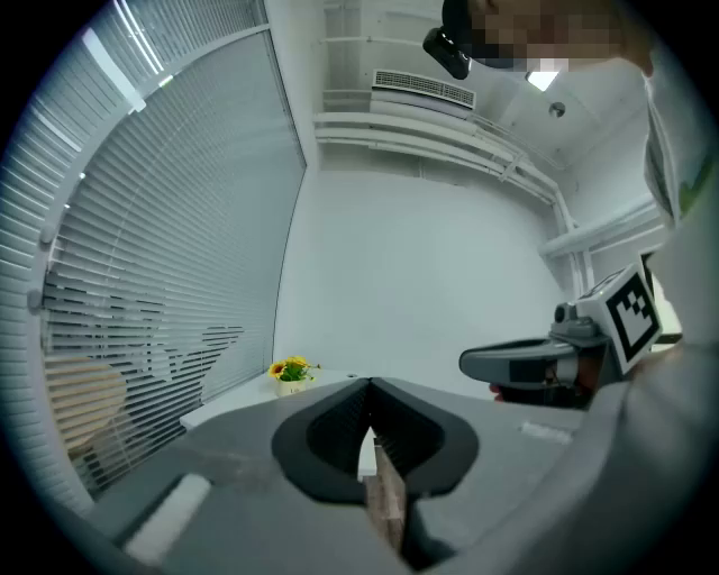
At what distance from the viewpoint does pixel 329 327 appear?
103.1 cm

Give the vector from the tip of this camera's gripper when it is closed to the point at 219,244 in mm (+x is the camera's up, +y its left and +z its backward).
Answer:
(223, 559, -429)

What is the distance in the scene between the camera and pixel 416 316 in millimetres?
1095

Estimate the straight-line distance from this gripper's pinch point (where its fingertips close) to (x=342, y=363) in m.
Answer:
0.989

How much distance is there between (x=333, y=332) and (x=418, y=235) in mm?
952

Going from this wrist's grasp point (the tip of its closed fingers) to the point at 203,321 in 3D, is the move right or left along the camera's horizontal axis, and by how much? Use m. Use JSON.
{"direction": "left", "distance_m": 0.579}

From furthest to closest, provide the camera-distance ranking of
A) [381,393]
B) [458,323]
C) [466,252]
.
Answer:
[466,252], [458,323], [381,393]

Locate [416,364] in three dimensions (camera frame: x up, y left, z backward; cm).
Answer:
(-50.9, -36.5, -103.5)

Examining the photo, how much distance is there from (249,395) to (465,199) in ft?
7.079

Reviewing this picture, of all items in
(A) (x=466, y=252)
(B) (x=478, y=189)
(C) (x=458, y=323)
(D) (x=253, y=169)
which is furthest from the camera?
(B) (x=478, y=189)

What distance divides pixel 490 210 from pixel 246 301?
2197 mm

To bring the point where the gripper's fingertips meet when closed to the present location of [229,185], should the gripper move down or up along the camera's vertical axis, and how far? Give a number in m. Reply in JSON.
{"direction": "up", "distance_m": 0.470}

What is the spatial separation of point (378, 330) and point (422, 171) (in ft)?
5.423

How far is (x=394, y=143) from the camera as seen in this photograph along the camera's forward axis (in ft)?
4.355

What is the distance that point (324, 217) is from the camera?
47.90 inches

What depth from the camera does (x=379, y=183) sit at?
4.435 ft

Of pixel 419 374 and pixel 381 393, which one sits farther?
pixel 419 374

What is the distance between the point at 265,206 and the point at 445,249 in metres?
1.275

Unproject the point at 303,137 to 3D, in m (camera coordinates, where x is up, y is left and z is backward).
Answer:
(1.201, 0.455, -1.053)

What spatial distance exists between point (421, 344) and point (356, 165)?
173.9cm

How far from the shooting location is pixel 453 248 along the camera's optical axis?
124.8 centimetres

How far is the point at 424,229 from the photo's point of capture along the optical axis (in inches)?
49.86

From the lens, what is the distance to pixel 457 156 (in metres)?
1.315

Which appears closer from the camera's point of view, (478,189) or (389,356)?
(389,356)

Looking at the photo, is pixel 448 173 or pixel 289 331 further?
pixel 448 173

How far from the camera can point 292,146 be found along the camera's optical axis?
96.0cm

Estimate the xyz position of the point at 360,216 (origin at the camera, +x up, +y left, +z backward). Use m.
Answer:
(0.550, 0.006, -1.243)
